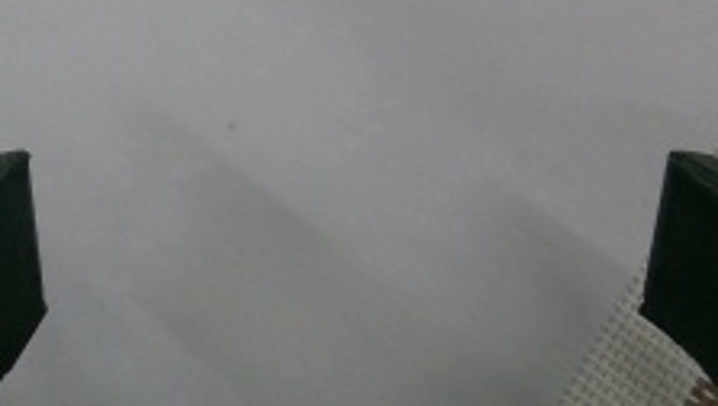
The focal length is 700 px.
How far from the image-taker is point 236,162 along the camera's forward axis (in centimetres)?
12.5

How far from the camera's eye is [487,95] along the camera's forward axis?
130 millimetres

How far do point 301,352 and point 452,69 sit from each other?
0.06 metres

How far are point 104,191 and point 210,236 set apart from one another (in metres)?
0.02

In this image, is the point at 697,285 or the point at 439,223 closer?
the point at 697,285

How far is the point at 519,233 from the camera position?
0.12 meters

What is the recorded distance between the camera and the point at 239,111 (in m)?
0.13

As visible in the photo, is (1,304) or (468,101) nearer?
(1,304)

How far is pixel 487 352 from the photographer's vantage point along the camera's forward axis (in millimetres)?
117

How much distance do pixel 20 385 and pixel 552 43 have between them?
11.1 cm

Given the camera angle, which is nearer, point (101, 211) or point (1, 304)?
point (1, 304)

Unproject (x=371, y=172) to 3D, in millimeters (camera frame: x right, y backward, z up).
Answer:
(2, -125, 6)

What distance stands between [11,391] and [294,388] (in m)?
0.05

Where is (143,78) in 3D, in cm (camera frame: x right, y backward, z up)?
(-4.2, -13.0, 2.4)

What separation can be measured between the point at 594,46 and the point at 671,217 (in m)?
0.05

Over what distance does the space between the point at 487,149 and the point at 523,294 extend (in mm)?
26

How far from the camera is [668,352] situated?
118mm

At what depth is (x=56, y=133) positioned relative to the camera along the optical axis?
126mm

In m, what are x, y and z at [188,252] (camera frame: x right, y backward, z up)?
(-0.030, -0.120, -0.009)

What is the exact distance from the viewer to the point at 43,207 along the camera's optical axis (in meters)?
0.12

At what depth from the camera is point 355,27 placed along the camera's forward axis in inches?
5.24
